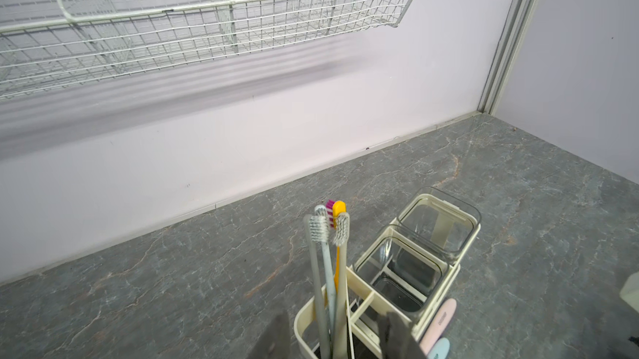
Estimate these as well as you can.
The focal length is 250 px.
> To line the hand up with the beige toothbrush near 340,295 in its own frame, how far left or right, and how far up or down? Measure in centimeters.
0.9 to the right, then 8.9 down
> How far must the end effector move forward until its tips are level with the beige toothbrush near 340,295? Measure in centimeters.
9.2
